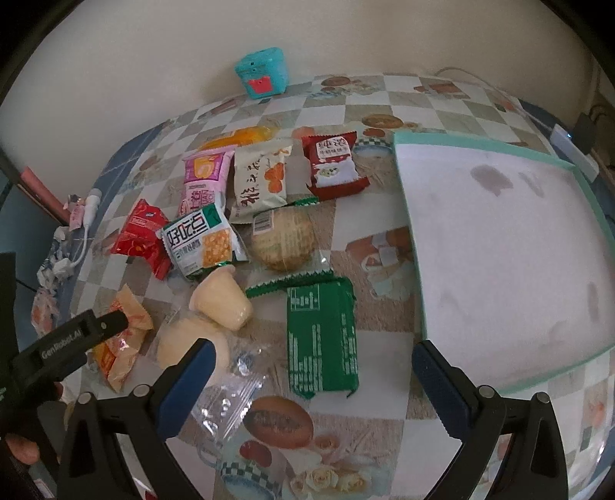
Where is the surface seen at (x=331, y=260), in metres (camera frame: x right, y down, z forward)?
(0.015, -0.009, 0.184)

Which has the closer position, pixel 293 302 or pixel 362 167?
pixel 293 302

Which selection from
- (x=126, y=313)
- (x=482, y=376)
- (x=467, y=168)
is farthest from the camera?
(x=467, y=168)

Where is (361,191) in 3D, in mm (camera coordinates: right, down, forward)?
(46, -74, 207)

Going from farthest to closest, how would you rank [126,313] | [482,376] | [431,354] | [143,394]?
[126,313]
[482,376]
[431,354]
[143,394]

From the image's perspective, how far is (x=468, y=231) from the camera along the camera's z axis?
6.54 inches

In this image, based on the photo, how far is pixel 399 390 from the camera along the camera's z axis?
0.135 meters

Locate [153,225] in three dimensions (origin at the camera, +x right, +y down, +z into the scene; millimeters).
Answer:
(-161, -47, 200)

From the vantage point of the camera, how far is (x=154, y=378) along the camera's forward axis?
0.560 feet

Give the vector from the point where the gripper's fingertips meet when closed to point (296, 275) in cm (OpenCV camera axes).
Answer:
(-1.3, -3.3, 4.4)

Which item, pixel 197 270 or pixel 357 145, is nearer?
pixel 197 270

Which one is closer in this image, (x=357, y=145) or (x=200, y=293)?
(x=200, y=293)

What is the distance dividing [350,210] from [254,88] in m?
0.337

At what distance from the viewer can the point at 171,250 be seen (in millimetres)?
179

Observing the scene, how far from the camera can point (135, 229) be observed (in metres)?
0.193

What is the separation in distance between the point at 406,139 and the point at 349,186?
0.271 feet

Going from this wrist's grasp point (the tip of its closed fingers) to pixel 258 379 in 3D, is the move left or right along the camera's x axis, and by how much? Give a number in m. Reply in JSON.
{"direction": "left", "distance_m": 0.040}

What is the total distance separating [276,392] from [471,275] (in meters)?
0.169

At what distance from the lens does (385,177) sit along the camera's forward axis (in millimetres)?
209

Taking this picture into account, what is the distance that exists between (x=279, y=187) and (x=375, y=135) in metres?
0.140

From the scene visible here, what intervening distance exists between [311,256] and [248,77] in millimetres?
367

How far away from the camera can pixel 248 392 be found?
15.4 cm

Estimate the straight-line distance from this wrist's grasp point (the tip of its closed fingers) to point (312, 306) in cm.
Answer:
2.2

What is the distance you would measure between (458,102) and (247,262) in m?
0.398

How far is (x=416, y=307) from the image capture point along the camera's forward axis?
0.156 meters

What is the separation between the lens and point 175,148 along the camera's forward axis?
34.0cm

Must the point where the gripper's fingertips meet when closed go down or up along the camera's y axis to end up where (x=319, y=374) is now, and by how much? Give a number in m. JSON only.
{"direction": "down", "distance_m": 0.023}
